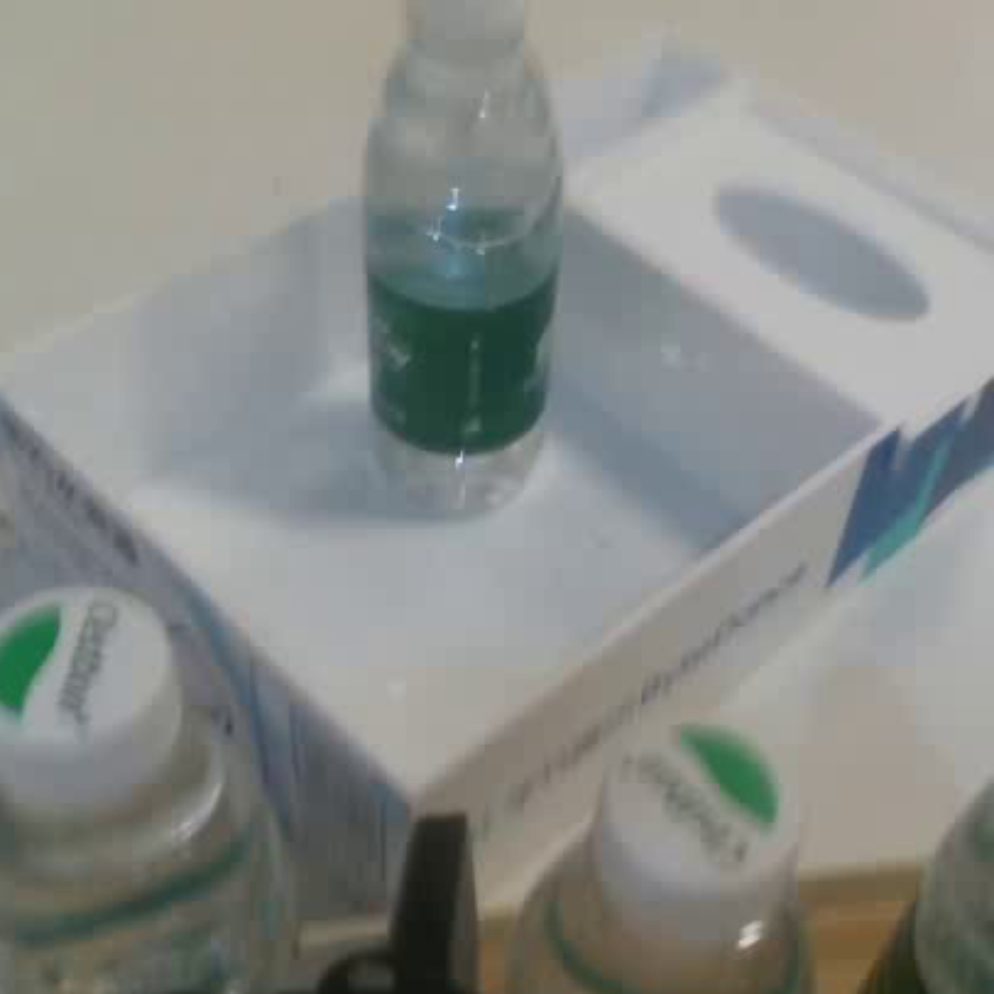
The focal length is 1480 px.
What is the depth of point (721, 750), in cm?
22.8
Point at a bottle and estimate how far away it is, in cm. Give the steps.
Pixel: (461, 148)
Edges: (368, 257), (559, 257)
Size in pixels = 559 - 368 = 191 px
Real size ≈ 5.7 cm
Depth = focal length * real size / size in pixels = 1480 * 5.7 / 191 = 44.2 cm
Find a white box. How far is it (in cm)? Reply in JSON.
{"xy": [804, 348], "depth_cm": 46.7}
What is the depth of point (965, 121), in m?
0.698
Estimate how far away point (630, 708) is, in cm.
41.8
